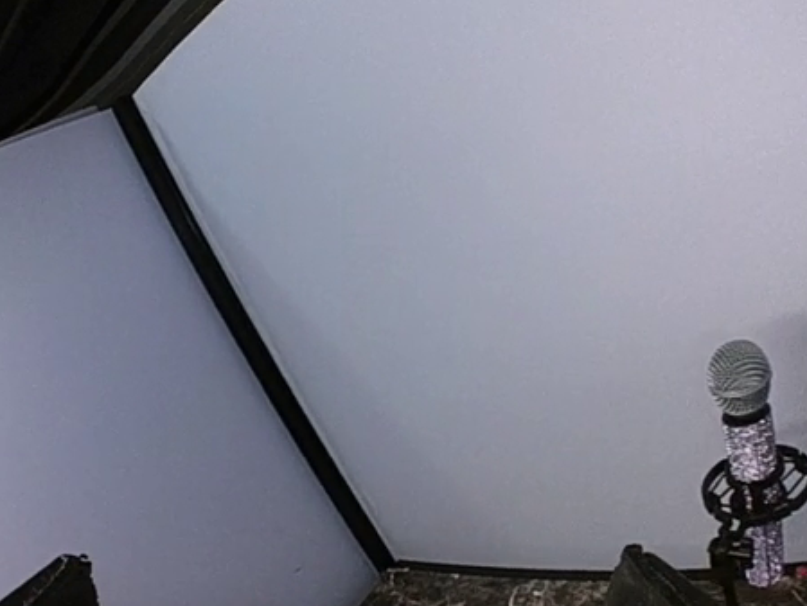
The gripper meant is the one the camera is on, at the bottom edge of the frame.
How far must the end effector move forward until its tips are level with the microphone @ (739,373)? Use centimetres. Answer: 25.3 centimetres
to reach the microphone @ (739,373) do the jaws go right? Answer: Yes
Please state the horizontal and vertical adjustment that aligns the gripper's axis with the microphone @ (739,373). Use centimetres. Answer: 27.3 centimetres right, 13.1 centimetres down
